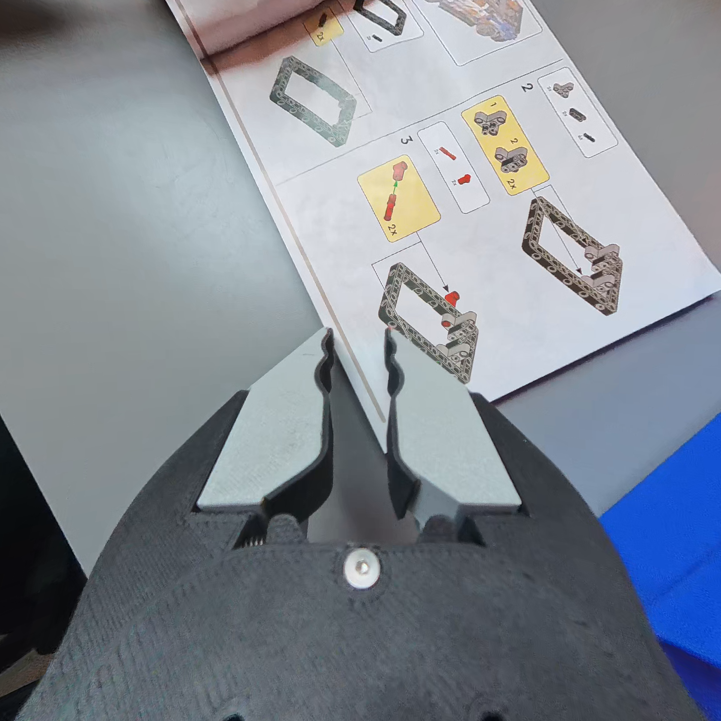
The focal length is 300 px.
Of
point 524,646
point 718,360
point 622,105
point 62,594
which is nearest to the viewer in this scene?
point 524,646

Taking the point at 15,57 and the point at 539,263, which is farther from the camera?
the point at 15,57

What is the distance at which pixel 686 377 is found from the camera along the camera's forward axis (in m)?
0.15

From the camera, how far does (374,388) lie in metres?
0.15

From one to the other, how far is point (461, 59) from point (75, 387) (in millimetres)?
285

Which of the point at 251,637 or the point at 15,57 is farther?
the point at 15,57

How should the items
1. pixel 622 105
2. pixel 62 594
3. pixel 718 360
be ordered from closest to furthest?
pixel 718 360 < pixel 622 105 < pixel 62 594

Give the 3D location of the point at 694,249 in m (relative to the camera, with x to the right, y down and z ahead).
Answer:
(0.176, -0.059, 0.159)

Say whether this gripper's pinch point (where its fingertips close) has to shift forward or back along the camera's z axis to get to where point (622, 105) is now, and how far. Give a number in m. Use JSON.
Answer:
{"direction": "forward", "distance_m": 0.021}

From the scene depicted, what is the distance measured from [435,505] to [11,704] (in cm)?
30.3

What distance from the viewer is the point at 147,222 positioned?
17.4 centimetres

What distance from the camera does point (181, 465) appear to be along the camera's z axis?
71 mm

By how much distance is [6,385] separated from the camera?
16.3cm

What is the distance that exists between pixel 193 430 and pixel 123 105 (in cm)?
20.3

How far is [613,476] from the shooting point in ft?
0.48

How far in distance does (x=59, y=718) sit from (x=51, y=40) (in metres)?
0.34

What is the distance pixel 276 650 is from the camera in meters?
0.04

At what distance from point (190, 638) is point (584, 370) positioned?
0.591 feet

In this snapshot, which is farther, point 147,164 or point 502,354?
point 147,164

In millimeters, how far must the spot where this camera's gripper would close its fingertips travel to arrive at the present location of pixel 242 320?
65

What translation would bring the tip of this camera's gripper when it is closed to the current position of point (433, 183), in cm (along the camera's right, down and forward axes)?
(4.1, -8.4, 1.4)

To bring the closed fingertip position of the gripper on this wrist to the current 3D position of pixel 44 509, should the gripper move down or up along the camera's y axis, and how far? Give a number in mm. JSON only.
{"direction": "down", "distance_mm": 131}

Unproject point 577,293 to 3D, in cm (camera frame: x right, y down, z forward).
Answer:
(11.3, -3.5, 15.7)

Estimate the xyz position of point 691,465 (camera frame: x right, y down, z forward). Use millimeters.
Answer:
(144, 45, 132)

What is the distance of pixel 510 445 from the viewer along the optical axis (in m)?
0.08

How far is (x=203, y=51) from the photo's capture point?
17.5cm

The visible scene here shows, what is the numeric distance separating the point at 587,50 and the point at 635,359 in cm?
18.6
